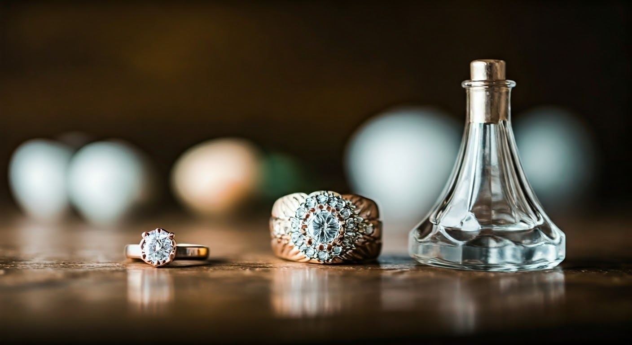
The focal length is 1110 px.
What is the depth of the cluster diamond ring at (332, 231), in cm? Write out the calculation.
Edge pixels: (269, 227), (382, 227)
Real span ≈ 2.5 cm
Span in pixels = 382 - 269 = 113 px
Distance from the camera = focal length * real span / span in pixels = 1110 * 2.5 / 113 = 24.6 cm
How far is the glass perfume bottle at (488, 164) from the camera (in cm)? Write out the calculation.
Edge pixels: (487, 59), (487, 270)
Real span ≈ 4.6 cm
Span in pixels = 270 - 59 = 211 px
Distance from the camera = focal length * real span / span in pixels = 1110 * 4.6 / 211 = 24.2 cm
